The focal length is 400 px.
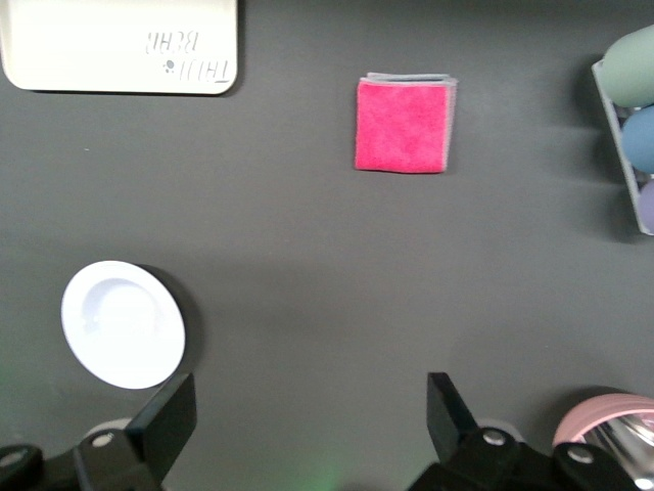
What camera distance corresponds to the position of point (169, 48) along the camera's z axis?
0.562m

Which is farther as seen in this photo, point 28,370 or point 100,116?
point 28,370

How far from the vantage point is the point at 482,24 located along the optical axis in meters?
0.485

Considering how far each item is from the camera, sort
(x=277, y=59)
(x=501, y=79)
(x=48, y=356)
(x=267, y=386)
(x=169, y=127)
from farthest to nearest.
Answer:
1. (x=48, y=356)
2. (x=267, y=386)
3. (x=169, y=127)
4. (x=277, y=59)
5. (x=501, y=79)

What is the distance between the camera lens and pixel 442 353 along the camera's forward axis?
1.893 ft

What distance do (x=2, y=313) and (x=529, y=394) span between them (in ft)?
2.974

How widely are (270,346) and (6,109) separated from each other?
57.0 centimetres

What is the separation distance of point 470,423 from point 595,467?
0.103 feet

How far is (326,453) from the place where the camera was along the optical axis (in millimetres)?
645

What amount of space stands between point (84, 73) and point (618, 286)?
820mm

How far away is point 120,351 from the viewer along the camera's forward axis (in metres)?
0.669

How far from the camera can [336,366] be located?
61.2 centimetres

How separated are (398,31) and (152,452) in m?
0.532

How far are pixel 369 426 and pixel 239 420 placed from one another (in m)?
0.220

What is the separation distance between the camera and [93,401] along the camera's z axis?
2.356 feet

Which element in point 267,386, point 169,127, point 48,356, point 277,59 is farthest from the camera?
point 48,356

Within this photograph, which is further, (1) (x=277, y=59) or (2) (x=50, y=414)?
(2) (x=50, y=414)

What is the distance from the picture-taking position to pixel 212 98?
56.6 centimetres

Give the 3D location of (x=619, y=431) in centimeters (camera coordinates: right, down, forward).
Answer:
(37.4, 23.9, 50.8)

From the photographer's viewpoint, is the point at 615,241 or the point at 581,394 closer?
the point at 615,241

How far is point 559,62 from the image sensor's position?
0.478 metres

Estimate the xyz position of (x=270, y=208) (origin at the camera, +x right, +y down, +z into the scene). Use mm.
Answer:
(-89, -57, 582)

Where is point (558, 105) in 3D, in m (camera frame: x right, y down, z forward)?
(0.283, -0.175, 0.488)
